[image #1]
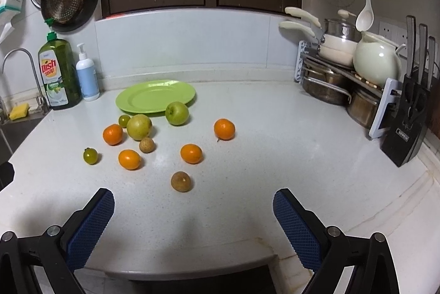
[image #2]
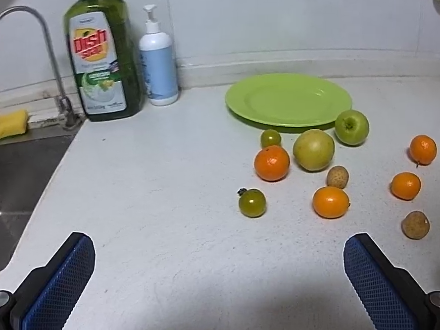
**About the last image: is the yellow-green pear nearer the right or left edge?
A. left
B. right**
B.

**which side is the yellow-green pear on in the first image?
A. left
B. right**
A.

